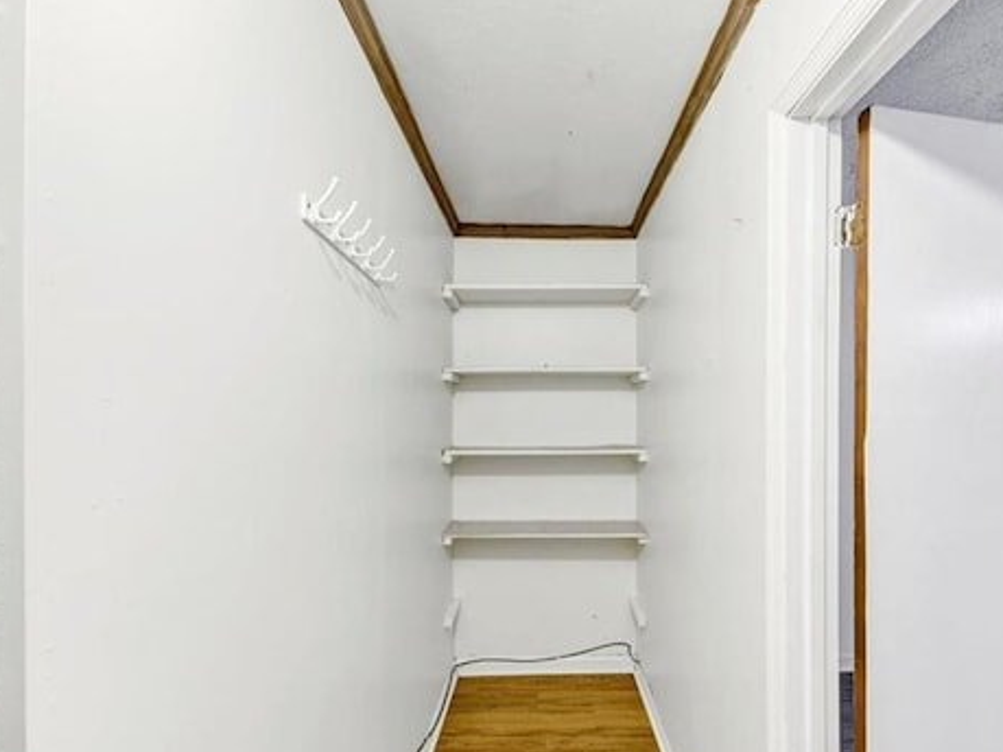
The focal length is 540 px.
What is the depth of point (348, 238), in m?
1.25
